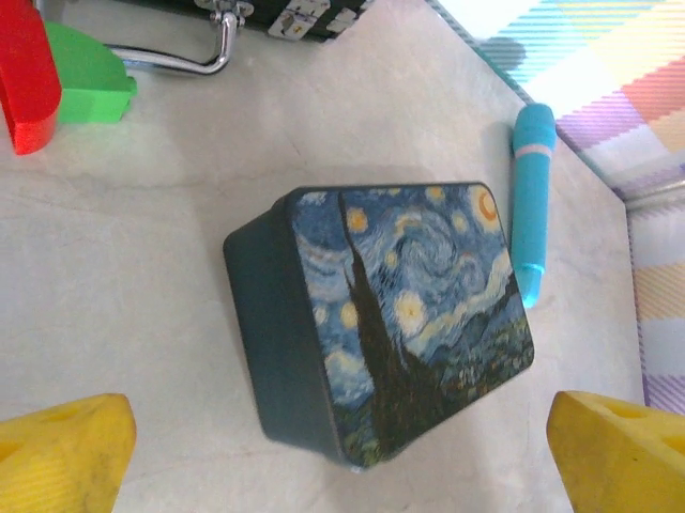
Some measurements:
Q: Relative move from jaws to the red block at (26, 75)? Answer in a sentence.
A: To land the fingertips on the red block at (26, 75), translate the gripper 0.128 m left, 0.065 m up and 0.120 m forward.
Q: Before grasping, in my camera's picture, do I need to go up or down to point straight at the green block at (86, 86)? Answer in a sentence.
A: To point right at the green block at (86, 86), the image-frame shift for the gripper is up.
Q: sideways offset the green block at (86, 86) vs gripper
Answer in a sentence.
A: The left/right gap between the gripper fingers and the green block at (86, 86) measures 0.112 m left.
Q: How far is the teal pen at (530, 204) from where the fingertips are? Answer in a sentence.
A: The teal pen at (530, 204) lies roughly 0.400 m from the fingertips.
Q: How far apart sideways are the gripper tips and the tin at (408, 321), and in what direction? Answer in a sentence.
A: Seen from the wrist camera, the tin at (408, 321) is offset from the fingertips by 0.036 m right.
